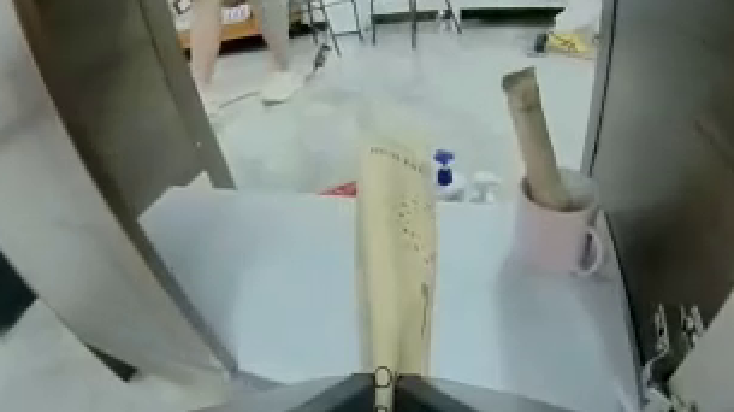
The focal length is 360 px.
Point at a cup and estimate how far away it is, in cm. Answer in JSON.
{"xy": [559, 242], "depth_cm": 33.5}
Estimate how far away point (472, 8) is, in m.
2.431
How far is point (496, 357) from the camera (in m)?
0.302
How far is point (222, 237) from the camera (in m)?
0.482
